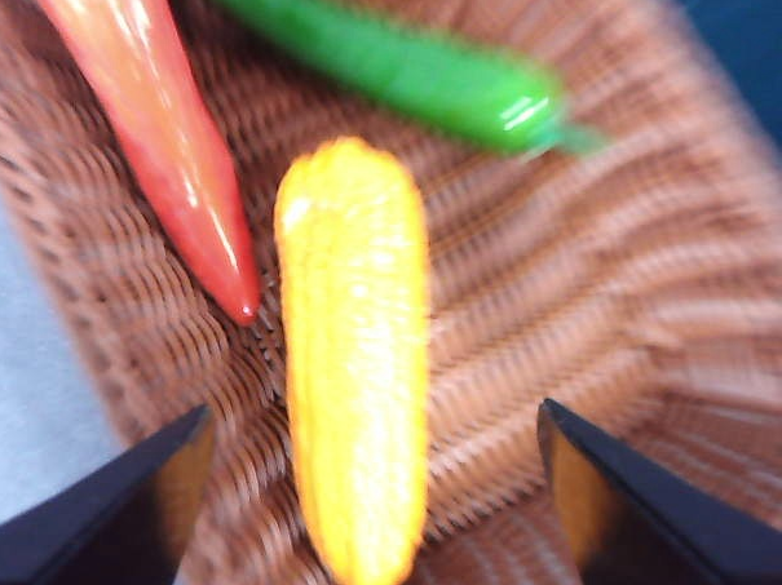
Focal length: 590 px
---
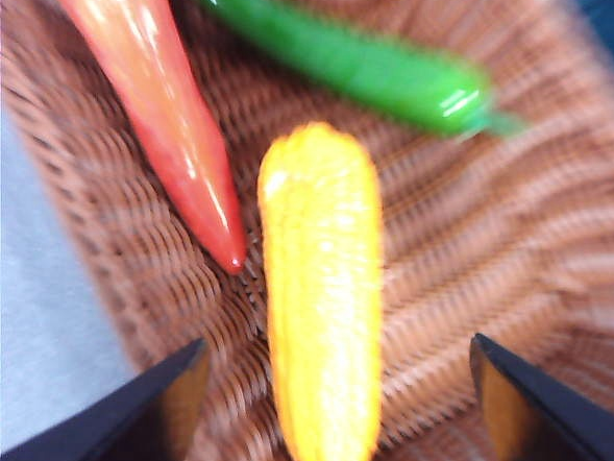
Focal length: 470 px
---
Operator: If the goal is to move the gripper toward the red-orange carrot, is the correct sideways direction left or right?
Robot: Left
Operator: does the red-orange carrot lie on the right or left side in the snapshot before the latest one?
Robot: Left
